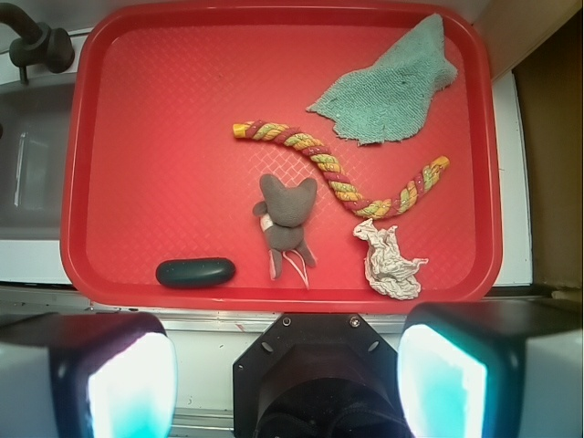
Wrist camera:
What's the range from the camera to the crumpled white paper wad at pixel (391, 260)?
That's 24.8cm.
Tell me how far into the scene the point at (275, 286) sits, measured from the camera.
The camera is 28.0cm from the point at (275, 286).
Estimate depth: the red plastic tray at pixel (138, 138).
It's 29.3cm away.
